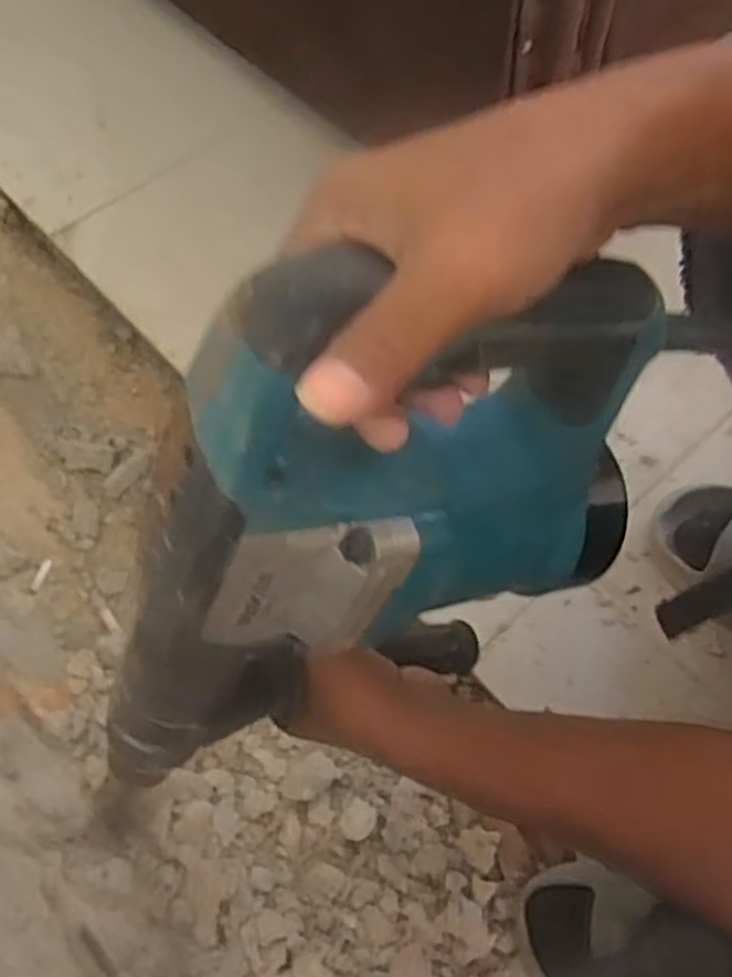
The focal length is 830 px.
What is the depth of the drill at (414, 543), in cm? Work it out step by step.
Opposite edges: (116, 771), (649, 277)
Real size ≈ 34.6 cm
Size in pixels = √((649 − 116)² + (771 − 277)²) = 727 px
Depth = focal length × real size / size in pixels = 830 × 34.6 / 727 = 39.5 cm
